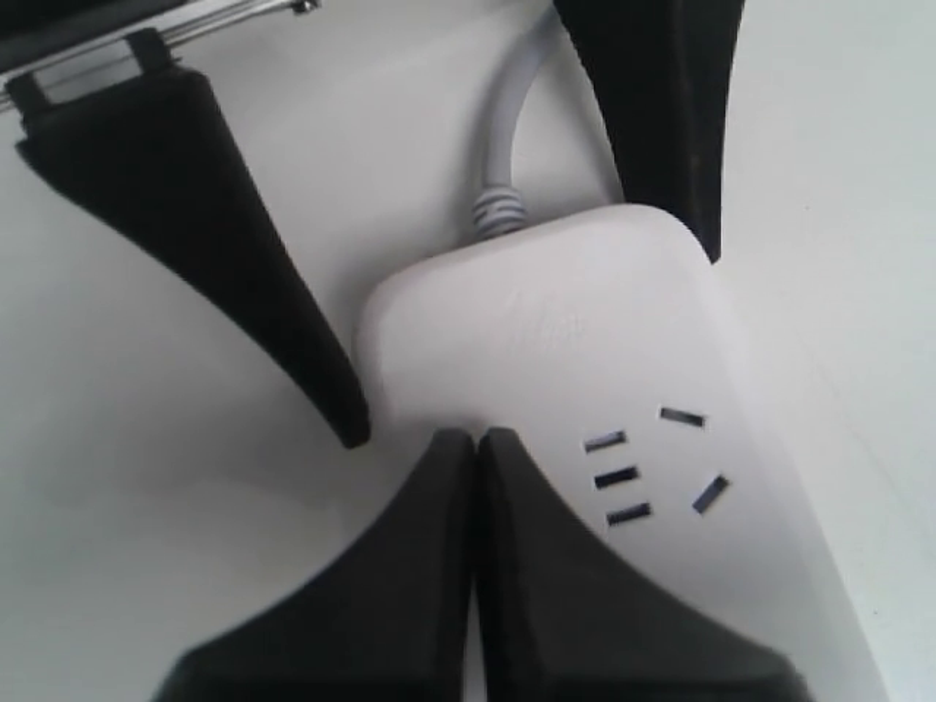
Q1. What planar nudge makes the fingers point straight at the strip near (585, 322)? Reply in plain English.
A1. Just 0.7 inches to the right and 1.2 inches up.

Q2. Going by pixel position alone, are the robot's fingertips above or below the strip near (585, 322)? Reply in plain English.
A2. In the photo, the robot's fingertips are below the strip near (585, 322).

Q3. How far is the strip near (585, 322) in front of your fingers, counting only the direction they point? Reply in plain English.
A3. Still 0.5 inches.

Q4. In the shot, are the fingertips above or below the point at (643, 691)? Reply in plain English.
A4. The fingertips appear above the point at (643, 691) in the shot.

